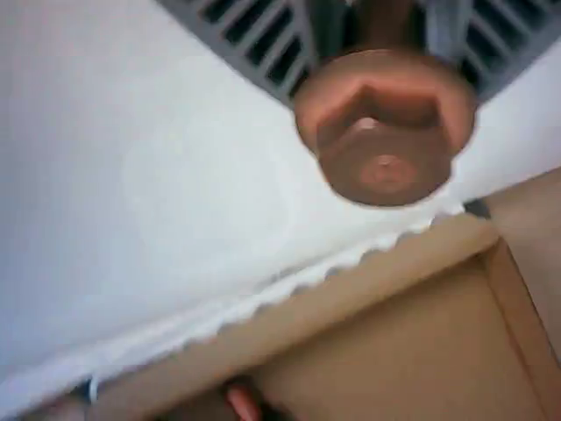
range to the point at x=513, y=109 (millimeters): 267
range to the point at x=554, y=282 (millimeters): 264
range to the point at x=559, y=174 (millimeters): 268
